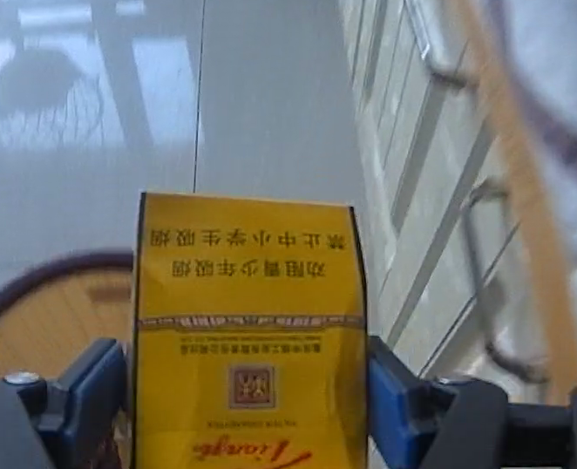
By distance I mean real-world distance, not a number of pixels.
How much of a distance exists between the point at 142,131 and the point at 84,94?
11.9 centimetres

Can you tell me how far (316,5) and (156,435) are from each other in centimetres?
96.3

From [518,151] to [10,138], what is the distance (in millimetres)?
795

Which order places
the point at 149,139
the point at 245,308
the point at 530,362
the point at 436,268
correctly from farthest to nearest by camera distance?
1. the point at 149,139
2. the point at 436,268
3. the point at 530,362
4. the point at 245,308

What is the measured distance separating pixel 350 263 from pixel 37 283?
1.227 feet

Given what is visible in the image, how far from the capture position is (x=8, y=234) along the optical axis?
76.7cm

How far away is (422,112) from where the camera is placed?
46.0cm

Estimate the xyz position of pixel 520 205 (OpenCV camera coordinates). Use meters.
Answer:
(0.080, -0.009, 0.212)

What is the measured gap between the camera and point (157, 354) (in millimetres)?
124

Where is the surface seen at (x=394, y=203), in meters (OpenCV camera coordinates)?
(0.094, -0.027, 0.568)

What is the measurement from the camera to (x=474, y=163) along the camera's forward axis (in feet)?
1.145

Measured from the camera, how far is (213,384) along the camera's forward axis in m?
0.123

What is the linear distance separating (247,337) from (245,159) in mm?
717

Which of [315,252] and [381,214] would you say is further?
[381,214]

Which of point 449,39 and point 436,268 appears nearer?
point 449,39

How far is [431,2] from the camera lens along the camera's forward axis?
39.6 cm

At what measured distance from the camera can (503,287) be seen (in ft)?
0.999

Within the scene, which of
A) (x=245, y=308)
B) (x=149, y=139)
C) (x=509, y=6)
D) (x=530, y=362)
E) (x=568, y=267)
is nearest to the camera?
(x=245, y=308)

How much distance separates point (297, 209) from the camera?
0.470 feet

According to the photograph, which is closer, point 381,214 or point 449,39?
point 449,39

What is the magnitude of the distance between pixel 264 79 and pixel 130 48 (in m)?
0.217

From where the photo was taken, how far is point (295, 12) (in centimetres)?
98.1

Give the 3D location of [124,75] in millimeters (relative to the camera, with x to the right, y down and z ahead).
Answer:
(-239, -232, 906)
